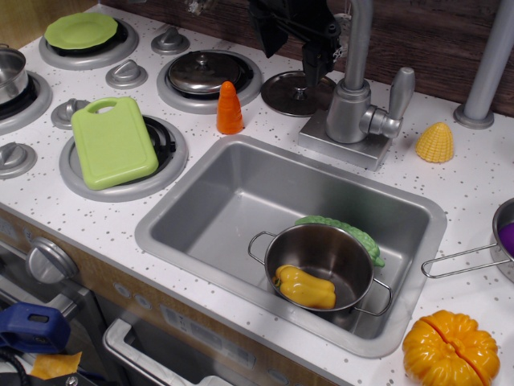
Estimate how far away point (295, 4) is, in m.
0.374
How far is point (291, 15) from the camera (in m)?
0.380
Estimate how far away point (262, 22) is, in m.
0.421
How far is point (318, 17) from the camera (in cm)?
37.7
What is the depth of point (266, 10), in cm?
41.8
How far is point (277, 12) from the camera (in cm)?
38.8
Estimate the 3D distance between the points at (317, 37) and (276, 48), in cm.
8.0
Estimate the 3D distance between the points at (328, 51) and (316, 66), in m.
0.016
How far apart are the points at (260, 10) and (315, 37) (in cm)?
6.3
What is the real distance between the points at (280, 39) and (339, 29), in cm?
9.6
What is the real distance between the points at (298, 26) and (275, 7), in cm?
2.6
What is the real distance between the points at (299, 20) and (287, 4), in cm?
1.6
